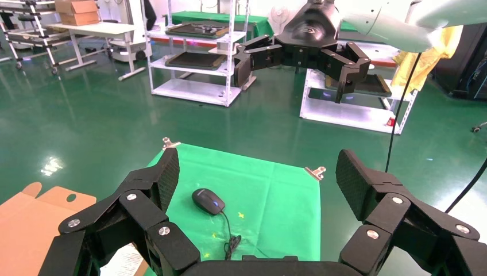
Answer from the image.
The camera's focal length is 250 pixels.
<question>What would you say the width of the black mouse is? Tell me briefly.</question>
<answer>A gripper closing on the black mouse needs an opening of about 5.7 centimeters.</answer>
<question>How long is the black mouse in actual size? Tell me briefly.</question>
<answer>The estimate for the length of the black mouse is 9.7 centimeters.</answer>
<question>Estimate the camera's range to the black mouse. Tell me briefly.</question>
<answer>In this image, the depth of the black mouse is roughly 72.2 centimeters.</answer>
